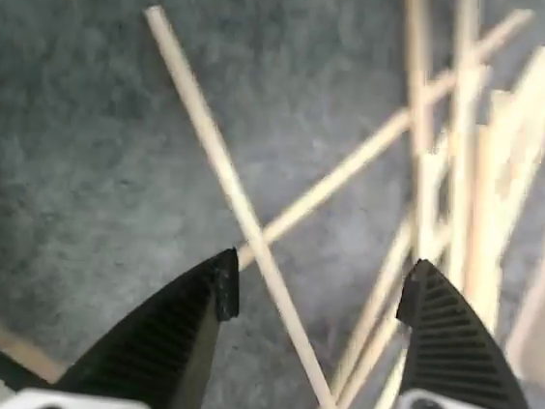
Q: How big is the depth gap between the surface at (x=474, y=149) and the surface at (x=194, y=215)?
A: 0.038 meters
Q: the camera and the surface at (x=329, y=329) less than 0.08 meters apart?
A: No
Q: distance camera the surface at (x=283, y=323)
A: 0.184 meters
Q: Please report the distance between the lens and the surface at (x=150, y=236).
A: 0.157 meters
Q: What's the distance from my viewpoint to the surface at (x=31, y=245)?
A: 0.144 meters
